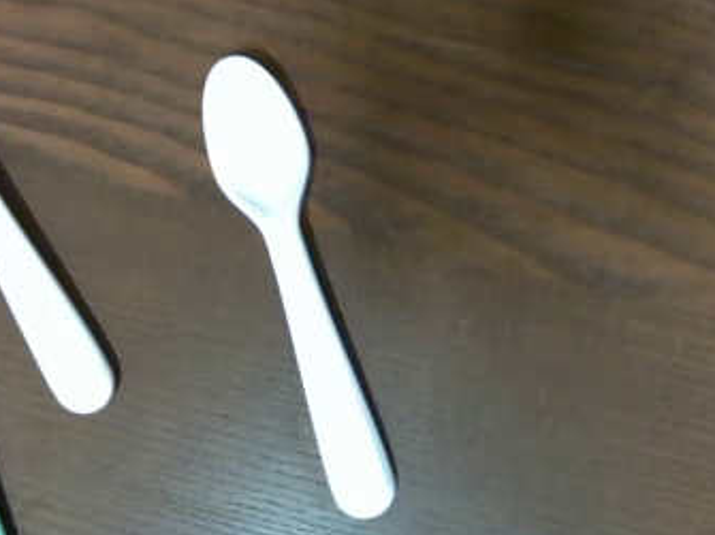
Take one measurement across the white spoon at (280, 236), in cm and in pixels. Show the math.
Physical size ≈ 16.1 cm
Edges: (234, 55), (352, 516)
Size in the image = sqrt((352 - 234)^2 + (516 - 55)^2) = 476 px
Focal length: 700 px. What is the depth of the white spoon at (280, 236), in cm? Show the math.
Depth = focal length * physical size / size in the image = 700 * 16.1 / 476 = 23.7 cm
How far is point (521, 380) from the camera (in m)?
0.242
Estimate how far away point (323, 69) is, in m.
0.236
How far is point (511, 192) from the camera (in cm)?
23.7
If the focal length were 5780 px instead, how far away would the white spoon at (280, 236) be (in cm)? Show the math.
Depth = focal length * physical size / size in the image = 5780 * 16.1 / 476 = 195.5 cm
